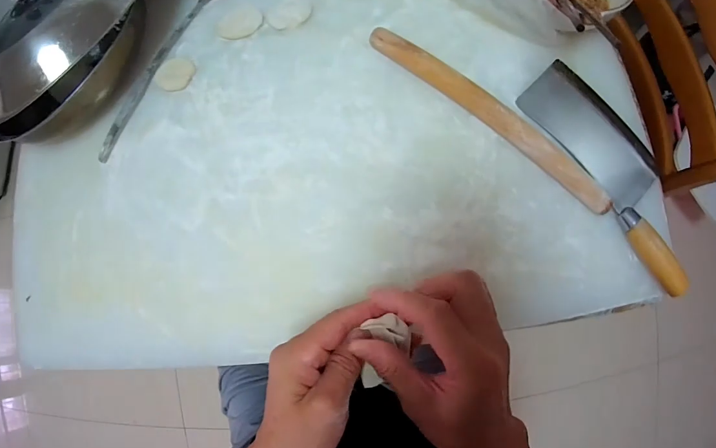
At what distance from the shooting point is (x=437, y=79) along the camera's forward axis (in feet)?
1.187

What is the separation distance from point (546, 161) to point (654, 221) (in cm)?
14.7

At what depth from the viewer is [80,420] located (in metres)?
1.074

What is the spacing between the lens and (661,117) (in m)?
0.517

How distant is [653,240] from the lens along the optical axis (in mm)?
315

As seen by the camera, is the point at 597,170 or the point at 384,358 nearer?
the point at 384,358

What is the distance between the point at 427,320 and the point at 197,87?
0.331m

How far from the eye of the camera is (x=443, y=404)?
232 mm

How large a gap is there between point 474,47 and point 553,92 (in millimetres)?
97

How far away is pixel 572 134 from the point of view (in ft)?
1.175

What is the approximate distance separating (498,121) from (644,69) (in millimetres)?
455

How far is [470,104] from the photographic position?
1.171ft

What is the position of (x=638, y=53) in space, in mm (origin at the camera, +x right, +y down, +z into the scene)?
(501, -317, 535)

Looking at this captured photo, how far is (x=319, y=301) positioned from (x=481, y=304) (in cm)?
15.0

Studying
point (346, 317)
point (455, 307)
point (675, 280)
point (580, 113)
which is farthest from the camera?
point (580, 113)

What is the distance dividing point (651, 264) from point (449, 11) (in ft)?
1.132

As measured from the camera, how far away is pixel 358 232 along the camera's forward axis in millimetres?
350

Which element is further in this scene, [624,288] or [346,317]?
[624,288]

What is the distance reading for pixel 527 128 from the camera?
342mm

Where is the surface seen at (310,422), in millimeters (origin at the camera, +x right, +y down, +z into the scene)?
(-30, 124, 227)

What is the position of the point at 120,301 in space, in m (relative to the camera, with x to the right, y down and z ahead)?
(-0.238, 0.073, 0.341)

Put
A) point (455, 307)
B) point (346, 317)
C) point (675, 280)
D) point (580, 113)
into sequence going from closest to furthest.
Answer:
point (455, 307)
point (346, 317)
point (675, 280)
point (580, 113)

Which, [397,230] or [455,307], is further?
[397,230]
